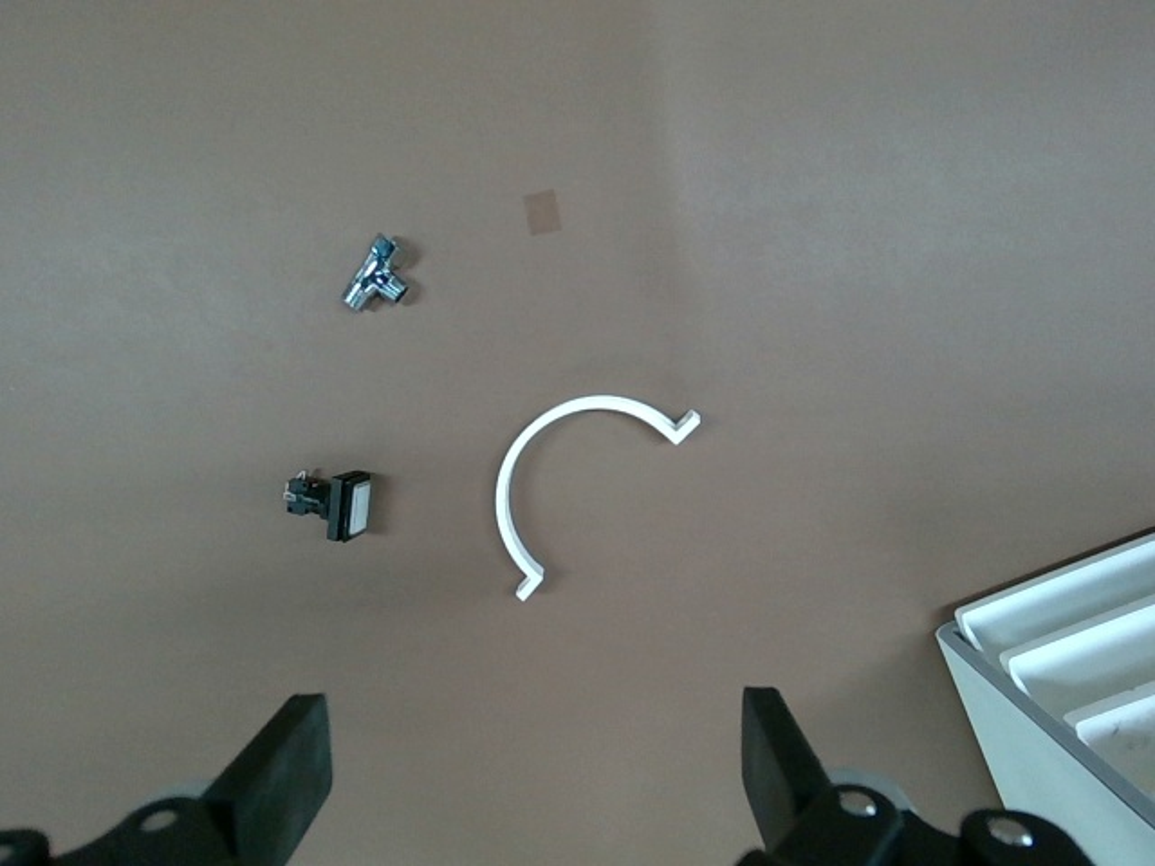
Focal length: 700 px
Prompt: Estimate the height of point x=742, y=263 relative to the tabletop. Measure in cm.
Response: ~0.0 centimeters

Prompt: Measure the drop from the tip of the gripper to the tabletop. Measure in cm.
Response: ~38.7 centimeters

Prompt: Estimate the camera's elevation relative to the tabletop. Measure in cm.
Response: ~54.0 centimeters

